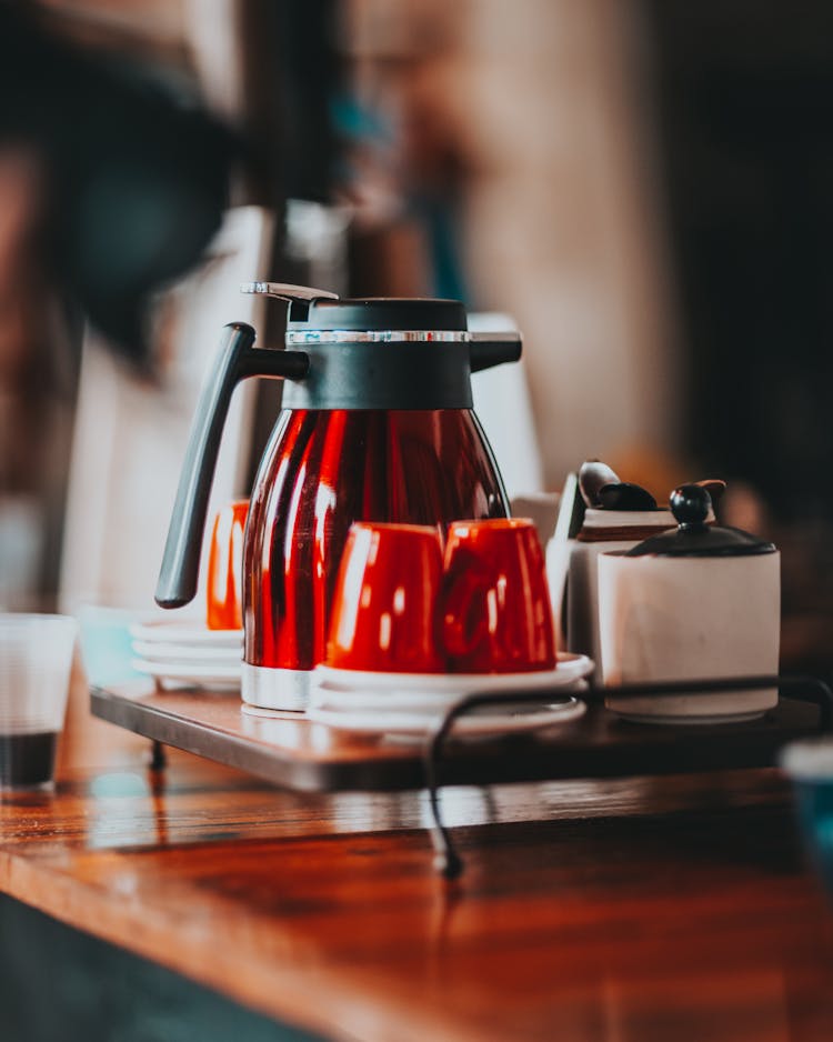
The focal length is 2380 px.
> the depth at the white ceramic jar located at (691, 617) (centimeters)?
122.3 centimeters.
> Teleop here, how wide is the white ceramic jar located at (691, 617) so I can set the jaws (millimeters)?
94 millimeters.
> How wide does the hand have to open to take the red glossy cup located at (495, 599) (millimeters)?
55 millimeters.
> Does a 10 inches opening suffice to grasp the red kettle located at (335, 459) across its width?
Yep.
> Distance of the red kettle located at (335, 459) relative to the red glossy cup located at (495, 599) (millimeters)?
141 millimeters.
